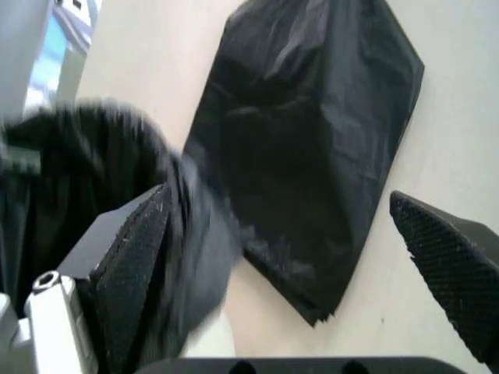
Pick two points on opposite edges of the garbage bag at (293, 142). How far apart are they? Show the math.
Actual size ≈ 29.7 cm
Edges: (198, 107), (386, 176)
Size in the image = √((386 − 198)² + (176 − 107)²) = 200 px
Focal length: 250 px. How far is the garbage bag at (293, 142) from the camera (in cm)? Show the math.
Depth = focal length × actual size ÷ size in the image = 250 × 29.7 ÷ 200 = 37.1 cm
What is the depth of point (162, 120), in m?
0.513
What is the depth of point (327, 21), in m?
0.349
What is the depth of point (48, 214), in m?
0.237
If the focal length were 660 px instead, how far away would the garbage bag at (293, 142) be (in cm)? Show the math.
Depth = focal length × actual size ÷ size in the image = 660 × 29.7 ÷ 200 = 98.0 cm
